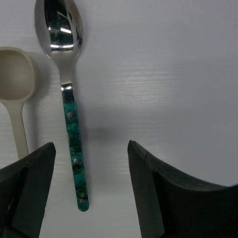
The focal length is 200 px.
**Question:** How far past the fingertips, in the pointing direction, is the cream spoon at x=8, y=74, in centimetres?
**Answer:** 6.2 cm

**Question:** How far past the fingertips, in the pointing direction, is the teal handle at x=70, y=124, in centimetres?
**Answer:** 3.7 cm

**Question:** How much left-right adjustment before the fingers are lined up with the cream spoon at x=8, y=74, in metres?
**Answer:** 0.074 m left

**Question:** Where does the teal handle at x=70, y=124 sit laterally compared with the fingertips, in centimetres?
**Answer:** 2.1 cm left

